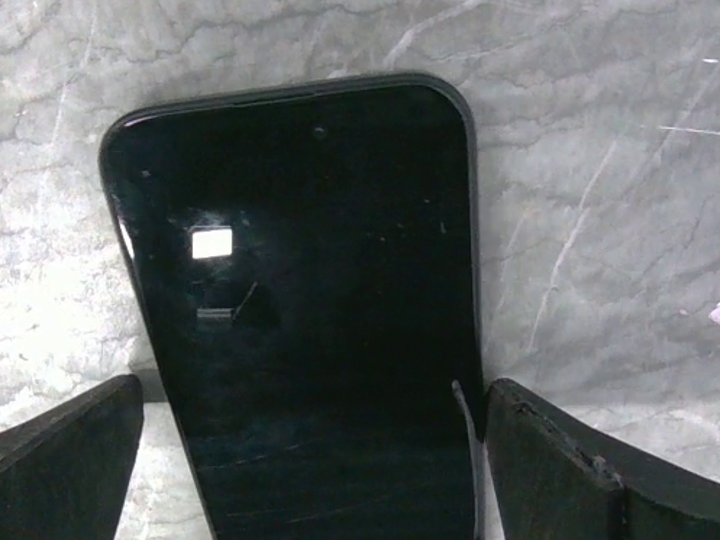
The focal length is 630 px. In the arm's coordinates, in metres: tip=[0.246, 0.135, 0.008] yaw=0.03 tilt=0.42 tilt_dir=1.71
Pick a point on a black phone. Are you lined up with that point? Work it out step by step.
Black phone: pixel (289, 191)
Going straight down, the gripper lands at: (313, 390)
Gap right in the image ≈ -0.004 m
Gap up in the image ≈ 0.048 m
Image right, in the arm's axes = (cos(yaw), sin(yaw)) = (cos(0.03), sin(0.03)) = (1.000, 0.030)
Image up, in the arm's axes = (-sin(yaw), cos(yaw)) = (-0.030, 1.000)
Move = gap right × image right + gap up × image up = -0.004 × (1.000, 0.030) + 0.048 × (-0.030, 1.000) = (-0.005, 0.048) m
Goal = tip + move = (0.246, 0.135) + (-0.005, 0.048) = (0.241, 0.183) m
Distance to move = √((-0.005)² + 0.048²) = 0.048 m
Lined up (within 0.02 m)? 0.048 ≥ 0.02, so no
